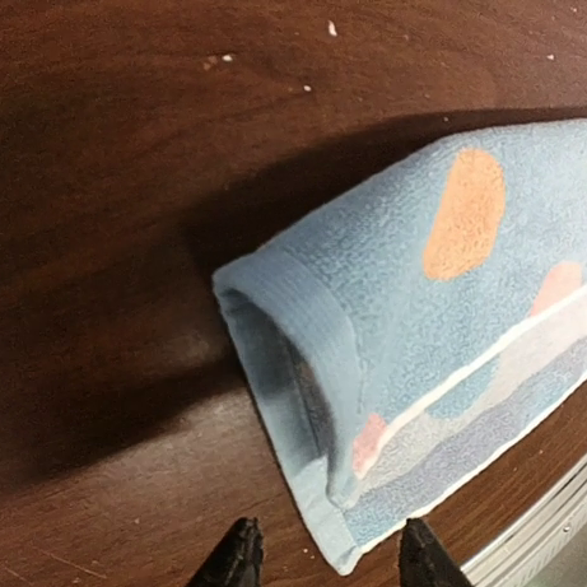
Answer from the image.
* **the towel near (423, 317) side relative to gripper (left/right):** Right
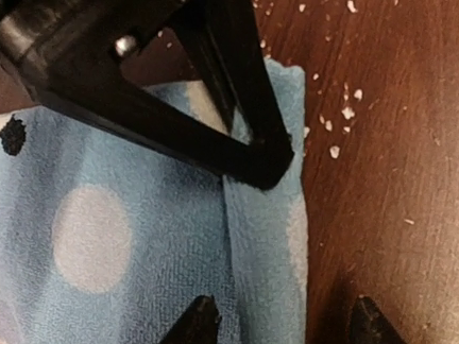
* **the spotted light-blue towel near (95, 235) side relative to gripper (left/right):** Left
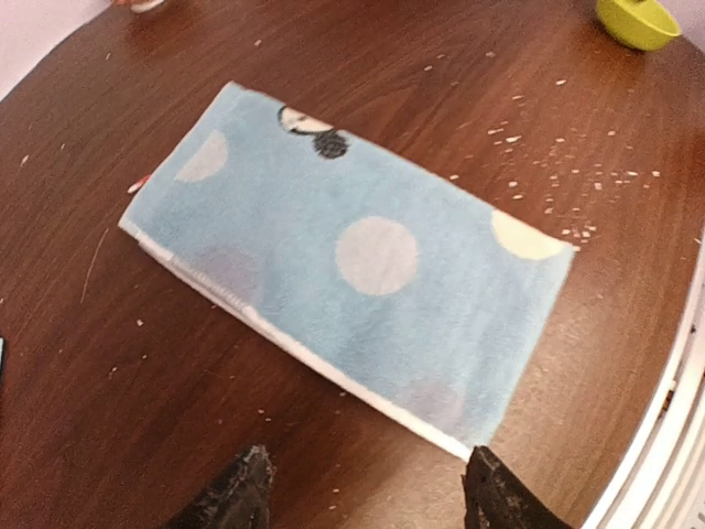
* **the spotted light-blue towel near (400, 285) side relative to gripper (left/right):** Right
